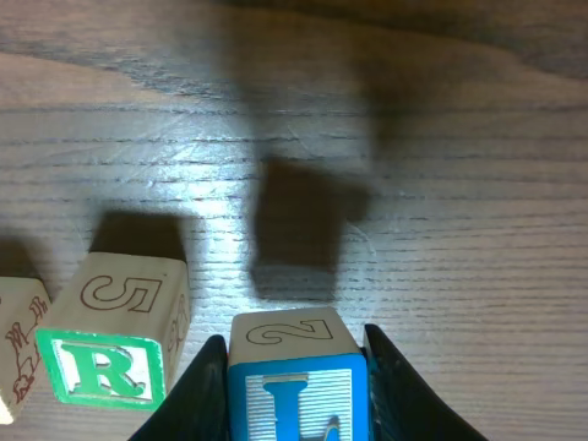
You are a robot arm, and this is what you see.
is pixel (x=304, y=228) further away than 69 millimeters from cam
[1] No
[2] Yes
[2]
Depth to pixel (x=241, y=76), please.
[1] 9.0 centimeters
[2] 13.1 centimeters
[1]
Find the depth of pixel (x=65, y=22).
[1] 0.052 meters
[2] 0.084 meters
[2]
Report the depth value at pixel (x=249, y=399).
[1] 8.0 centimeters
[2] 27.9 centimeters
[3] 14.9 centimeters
[1]
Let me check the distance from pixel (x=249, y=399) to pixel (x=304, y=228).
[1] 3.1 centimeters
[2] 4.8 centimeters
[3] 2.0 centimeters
[2]
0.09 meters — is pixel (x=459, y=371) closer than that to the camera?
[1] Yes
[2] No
[2]
